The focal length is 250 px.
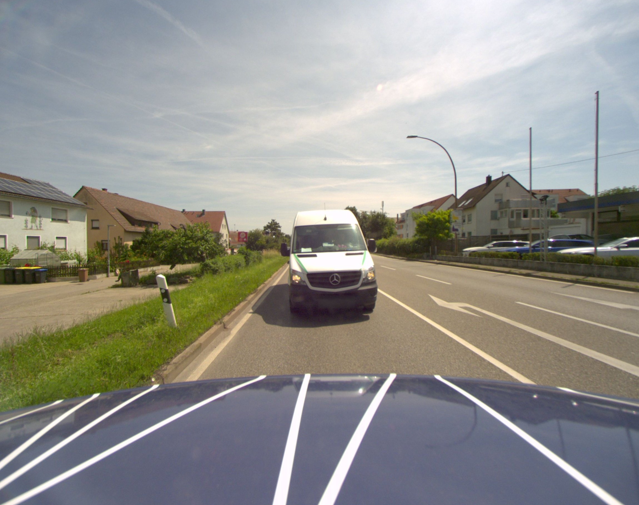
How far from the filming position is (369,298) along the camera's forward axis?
211 inches

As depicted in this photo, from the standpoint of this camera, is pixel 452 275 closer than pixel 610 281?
No

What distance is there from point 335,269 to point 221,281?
8809 mm

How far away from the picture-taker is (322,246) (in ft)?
23.9

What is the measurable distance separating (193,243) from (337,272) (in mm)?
12401

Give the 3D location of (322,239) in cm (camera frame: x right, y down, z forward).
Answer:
(7, -37, 735)

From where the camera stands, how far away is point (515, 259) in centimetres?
1398

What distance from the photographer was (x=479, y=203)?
1568 inches

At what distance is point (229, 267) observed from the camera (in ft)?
53.6

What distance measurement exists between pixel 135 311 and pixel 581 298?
1287cm

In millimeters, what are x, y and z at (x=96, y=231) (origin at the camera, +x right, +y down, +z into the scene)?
(-29661, -2795, 32058)

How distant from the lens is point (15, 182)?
2169cm

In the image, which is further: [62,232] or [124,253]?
[124,253]

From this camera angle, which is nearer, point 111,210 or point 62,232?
point 62,232

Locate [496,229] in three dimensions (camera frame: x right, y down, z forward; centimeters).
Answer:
(2694, -349, 3996)

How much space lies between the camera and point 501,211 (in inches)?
1562

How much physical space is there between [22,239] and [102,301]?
62.5 ft

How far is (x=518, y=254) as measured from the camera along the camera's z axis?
16036 mm

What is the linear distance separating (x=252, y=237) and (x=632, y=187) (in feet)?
200

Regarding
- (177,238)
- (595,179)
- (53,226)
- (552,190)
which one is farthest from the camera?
(552,190)

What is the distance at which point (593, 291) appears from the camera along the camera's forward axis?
8.39 meters

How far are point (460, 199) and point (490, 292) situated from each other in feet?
155

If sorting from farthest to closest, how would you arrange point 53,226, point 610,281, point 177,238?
1. point 53,226
2. point 177,238
3. point 610,281
